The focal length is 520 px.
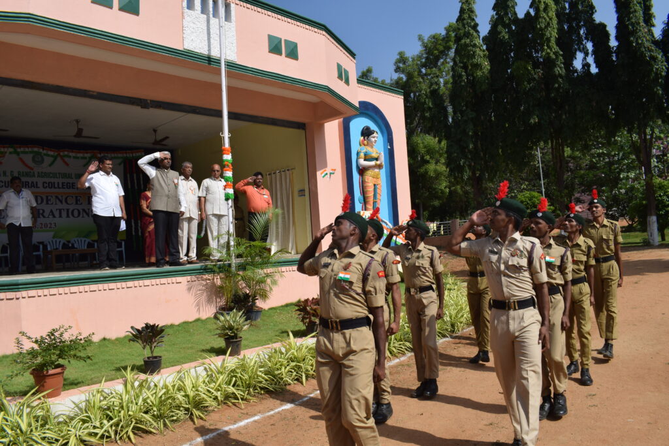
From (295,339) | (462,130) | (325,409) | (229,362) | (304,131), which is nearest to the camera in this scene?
(325,409)

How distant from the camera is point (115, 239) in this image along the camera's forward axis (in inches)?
331

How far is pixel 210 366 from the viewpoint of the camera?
18.1 ft

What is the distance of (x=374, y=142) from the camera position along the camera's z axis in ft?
43.7

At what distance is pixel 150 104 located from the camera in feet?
30.3

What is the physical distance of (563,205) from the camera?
18812 millimetres

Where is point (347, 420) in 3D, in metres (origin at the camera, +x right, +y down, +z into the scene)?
(0.09, 1.28, 3.35)

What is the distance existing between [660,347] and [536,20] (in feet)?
45.3

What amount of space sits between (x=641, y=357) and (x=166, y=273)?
6693 millimetres

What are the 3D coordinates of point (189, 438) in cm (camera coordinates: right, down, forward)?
(-126, 187, 447)

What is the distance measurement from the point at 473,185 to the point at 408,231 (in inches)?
668

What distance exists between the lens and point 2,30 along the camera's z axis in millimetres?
6617

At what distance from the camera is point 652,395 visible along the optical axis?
5.08 meters

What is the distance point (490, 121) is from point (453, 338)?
46.6 ft

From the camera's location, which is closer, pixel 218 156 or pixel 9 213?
pixel 9 213

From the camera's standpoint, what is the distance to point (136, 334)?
228 inches

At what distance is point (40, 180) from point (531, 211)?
1120 cm

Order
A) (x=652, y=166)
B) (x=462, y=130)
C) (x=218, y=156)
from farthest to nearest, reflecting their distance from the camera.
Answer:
(x=652, y=166)
(x=462, y=130)
(x=218, y=156)

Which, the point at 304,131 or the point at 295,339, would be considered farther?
the point at 304,131

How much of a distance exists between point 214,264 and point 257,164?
509 cm

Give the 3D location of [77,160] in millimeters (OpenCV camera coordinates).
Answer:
(-6388, -1559, 12820)

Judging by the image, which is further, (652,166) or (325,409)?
(652,166)

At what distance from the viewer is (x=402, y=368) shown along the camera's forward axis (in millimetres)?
6676
